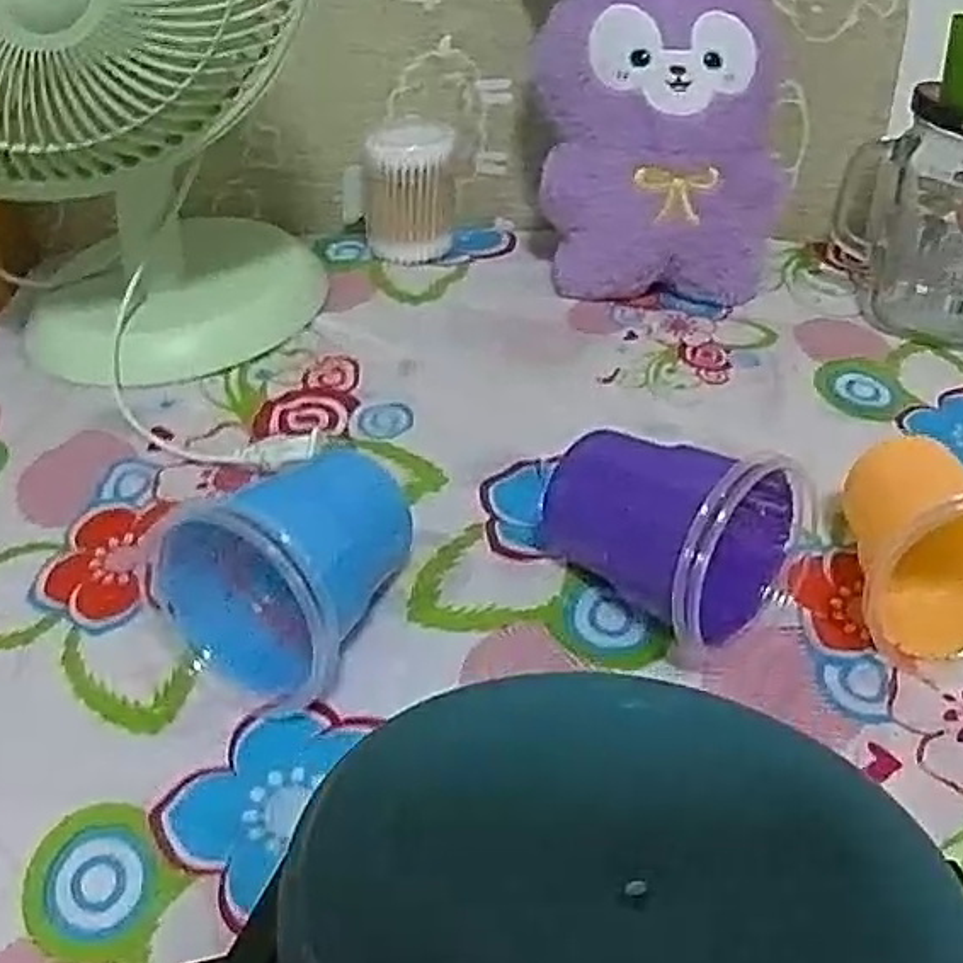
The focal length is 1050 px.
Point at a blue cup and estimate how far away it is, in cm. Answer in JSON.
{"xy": [281, 564], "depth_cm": 30.4}
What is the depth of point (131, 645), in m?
0.361
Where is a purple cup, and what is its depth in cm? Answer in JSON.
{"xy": [671, 531], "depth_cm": 34.4}
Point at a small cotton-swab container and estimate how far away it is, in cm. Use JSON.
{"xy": [410, 191], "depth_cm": 57.0}
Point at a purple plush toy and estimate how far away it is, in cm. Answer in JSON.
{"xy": [666, 121], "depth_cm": 51.5}
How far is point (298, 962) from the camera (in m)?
0.080
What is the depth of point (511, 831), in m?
0.085
